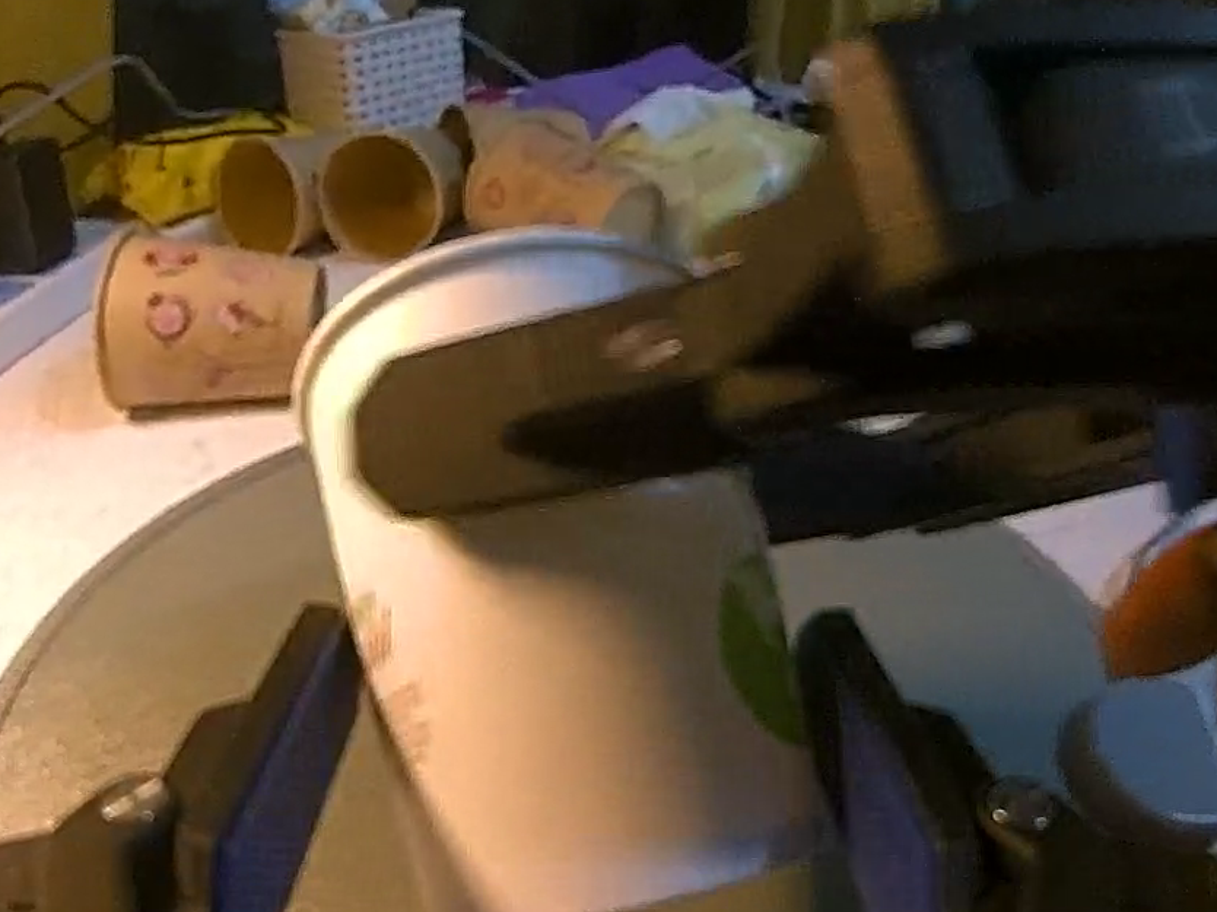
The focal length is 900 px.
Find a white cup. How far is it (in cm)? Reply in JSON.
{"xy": [580, 676], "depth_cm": 9.5}
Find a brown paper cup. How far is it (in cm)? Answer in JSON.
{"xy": [191, 321], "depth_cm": 31.0}
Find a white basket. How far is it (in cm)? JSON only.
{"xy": [402, 70], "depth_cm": 53.8}
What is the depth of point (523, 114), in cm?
50.2
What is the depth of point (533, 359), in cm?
8.7
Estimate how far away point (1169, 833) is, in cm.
15.1
